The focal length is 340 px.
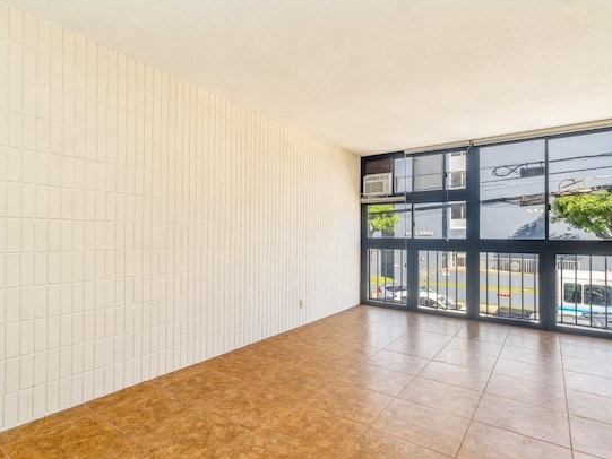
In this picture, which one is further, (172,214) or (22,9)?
(172,214)

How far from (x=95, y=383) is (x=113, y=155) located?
5.33 feet

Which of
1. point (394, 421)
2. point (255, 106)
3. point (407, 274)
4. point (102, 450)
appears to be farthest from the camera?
point (407, 274)

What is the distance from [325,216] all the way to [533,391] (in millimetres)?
2982

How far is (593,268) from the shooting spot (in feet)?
13.5

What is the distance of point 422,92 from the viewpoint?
10.1 ft

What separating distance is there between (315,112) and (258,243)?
152cm

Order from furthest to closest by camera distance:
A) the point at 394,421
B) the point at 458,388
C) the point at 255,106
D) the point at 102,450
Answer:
the point at 255,106
the point at 458,388
the point at 394,421
the point at 102,450

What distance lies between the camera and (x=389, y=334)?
3942mm

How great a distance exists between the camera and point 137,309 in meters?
2.57

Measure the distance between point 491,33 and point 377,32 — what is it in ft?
2.39

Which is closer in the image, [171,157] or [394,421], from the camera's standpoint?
[394,421]

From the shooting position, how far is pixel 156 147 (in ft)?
8.93

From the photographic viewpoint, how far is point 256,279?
12.0 ft

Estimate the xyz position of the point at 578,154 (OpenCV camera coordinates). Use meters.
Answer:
(3.20, -0.88, 4.10)

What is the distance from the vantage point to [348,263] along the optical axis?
5.28 meters

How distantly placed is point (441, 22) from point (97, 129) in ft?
7.77

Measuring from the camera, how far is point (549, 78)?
9.24 ft

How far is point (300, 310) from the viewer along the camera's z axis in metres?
4.27

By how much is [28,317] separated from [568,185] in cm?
537

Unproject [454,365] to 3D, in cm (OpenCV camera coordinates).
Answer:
(131, 121, 303)

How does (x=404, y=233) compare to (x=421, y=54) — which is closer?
(x=421, y=54)

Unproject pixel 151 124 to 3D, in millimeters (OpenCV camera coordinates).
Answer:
(-1237, -832, 2681)
